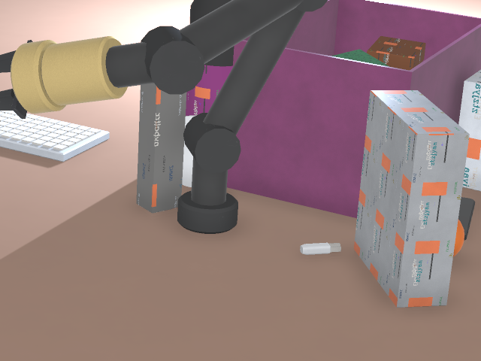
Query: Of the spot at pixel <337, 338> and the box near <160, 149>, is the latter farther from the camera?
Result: yep
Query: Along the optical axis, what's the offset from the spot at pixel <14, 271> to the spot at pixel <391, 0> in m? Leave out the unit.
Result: 1.60
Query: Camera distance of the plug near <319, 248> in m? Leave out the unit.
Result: 1.59
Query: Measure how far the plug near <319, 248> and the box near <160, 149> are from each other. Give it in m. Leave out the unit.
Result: 0.26
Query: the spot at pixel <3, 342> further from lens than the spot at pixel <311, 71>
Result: nope
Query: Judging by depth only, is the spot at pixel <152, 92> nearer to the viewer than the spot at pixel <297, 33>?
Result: yep
